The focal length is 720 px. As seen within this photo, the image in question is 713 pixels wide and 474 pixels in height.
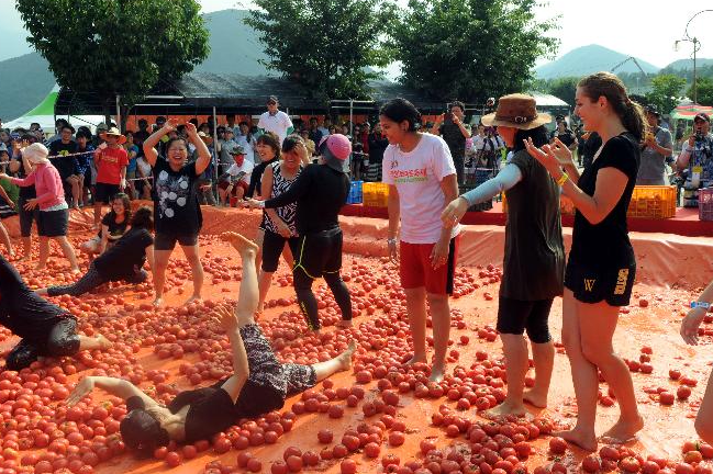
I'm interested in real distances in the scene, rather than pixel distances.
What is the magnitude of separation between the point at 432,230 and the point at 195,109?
17.7 meters

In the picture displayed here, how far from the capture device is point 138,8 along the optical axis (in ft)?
57.0

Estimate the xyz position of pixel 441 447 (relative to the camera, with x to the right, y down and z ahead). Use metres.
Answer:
(0.52, 1.29, 4.38)

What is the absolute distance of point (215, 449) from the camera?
14.8 ft

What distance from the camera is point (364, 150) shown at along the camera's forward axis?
2024 centimetres

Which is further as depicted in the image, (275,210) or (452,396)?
(275,210)

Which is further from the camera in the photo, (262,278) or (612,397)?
(262,278)

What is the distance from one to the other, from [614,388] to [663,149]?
7.89m

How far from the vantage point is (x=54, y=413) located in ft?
17.4

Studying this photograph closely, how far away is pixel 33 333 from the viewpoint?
6.08 m

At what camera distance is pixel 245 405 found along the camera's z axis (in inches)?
185

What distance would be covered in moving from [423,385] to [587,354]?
5.24 ft

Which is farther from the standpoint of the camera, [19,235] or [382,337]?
[19,235]

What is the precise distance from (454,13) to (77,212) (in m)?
17.5

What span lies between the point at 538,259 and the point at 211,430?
2.29 metres

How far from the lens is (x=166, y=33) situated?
1803 centimetres

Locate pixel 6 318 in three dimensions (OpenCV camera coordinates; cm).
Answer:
(-284, 66, 593)

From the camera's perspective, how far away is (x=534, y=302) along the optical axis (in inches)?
175

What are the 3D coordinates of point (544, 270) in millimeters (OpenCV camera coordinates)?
(1144, 204, 4338)

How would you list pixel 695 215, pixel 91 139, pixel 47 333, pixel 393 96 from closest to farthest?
pixel 47 333 < pixel 695 215 < pixel 91 139 < pixel 393 96

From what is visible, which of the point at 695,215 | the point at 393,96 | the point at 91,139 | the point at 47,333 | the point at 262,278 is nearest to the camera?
the point at 47,333

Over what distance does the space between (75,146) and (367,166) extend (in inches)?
289

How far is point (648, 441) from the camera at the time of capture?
14.2 feet
